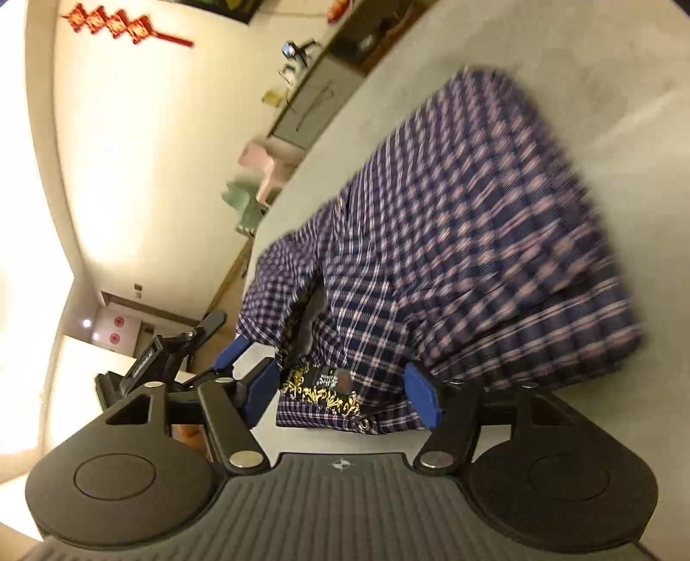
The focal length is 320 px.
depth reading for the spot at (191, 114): 6.6 feet.
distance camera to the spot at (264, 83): 5.7 feet.
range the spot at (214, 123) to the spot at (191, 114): 0.8 feet.
